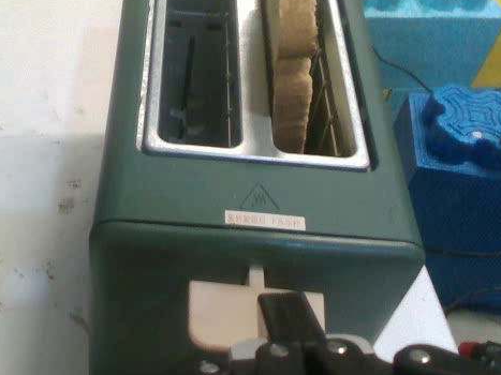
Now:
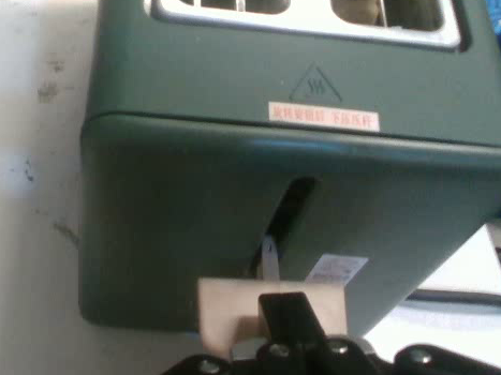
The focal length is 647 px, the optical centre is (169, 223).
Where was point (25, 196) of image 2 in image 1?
[46, 292]
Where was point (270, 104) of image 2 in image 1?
[226, 212]
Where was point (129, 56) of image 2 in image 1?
[124, 180]
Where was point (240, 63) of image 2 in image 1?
[205, 183]
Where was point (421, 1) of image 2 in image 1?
[344, 135]
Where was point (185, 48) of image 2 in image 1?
[164, 174]
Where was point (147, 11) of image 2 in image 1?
[138, 147]
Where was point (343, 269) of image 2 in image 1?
hidden
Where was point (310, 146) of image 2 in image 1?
[255, 241]
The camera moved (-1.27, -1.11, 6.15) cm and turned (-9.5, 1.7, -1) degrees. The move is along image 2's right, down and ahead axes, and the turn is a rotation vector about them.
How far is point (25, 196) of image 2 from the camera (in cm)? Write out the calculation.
In image 1: (46, 292)
Lens distortion: small
Corrected for the turn = (46, 292) rotated by (9.5, -1.7, 1) degrees = (26, 182)
Shift in y = 182 - 196 = -14 px
Pixels from centre = 182 - 223 = -41 px
Depth = (focal length * move down - pixels from centre * move ahead) / shift = (647 * (-1.11) - (-41) * 6.15) / (-14) = (-718.17 - (-252.15)) / (-14) = -466.02 / (-14) = 33.3 cm
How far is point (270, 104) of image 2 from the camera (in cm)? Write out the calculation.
In image 1: (226, 212)
Lens distortion: small
Corrected for the turn = (226, 212) rotated by (9.5, -1.7, 1) degrees = (209, 104)
Shift in x = 209 - 270 = -61 px
Pixels from centre = 209 - 169 = 40 px
Depth = (focal length * move right - pixels from centre * move ahead) / shift = (647 * (-1.27) - 40 * 6.15) / (-61) = (-821.69 - 246) / (-61) = -1067.69 / (-61) = 17.5 cm
